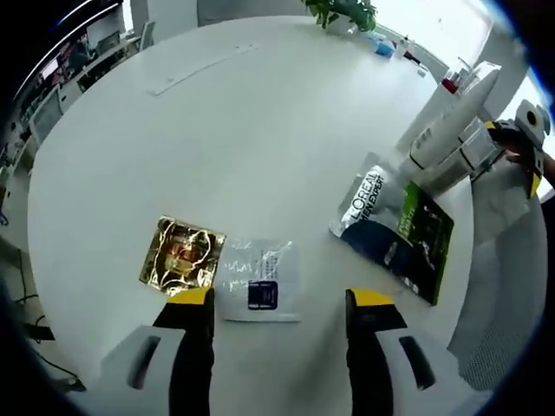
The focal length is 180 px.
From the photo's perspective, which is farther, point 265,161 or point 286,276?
point 265,161

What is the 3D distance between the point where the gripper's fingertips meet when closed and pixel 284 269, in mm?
15

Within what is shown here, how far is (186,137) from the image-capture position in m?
0.181

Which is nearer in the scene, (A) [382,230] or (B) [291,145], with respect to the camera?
(A) [382,230]

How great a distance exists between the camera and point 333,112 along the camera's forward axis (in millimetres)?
223

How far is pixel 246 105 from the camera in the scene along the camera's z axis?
0.211 metres

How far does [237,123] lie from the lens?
195 mm

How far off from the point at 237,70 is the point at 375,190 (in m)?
0.300

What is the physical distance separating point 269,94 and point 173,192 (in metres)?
0.184

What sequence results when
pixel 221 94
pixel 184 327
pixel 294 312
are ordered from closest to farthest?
pixel 184 327 → pixel 294 312 → pixel 221 94

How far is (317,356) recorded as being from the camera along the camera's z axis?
0.363 ft

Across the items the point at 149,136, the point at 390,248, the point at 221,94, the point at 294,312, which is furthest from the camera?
the point at 221,94

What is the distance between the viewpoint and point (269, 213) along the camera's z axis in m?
0.155

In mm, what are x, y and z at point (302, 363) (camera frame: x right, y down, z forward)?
(17, 125, 107)

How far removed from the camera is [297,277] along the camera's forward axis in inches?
5.36

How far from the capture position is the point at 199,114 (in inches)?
7.78

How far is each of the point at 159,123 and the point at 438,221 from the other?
15.27 inches

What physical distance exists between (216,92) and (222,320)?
28.3 centimetres

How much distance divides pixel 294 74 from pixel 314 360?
39.0cm

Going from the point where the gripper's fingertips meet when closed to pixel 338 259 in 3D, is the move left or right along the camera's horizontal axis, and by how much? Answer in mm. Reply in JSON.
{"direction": "right", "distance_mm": 51}

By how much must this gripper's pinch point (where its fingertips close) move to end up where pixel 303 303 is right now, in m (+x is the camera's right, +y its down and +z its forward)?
(0.020, 0.024, 0.004)

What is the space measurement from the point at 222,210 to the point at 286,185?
0.061m

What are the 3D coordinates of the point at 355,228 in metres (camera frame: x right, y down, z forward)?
(0.067, 0.018, 0.155)

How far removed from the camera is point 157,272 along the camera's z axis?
0.123m

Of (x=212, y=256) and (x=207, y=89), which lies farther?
(x=207, y=89)

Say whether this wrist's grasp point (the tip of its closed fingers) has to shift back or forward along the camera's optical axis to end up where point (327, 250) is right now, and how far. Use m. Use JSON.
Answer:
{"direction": "forward", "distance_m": 0.023}

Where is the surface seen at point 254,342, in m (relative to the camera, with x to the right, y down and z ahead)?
(-0.020, 0.104, 0.112)
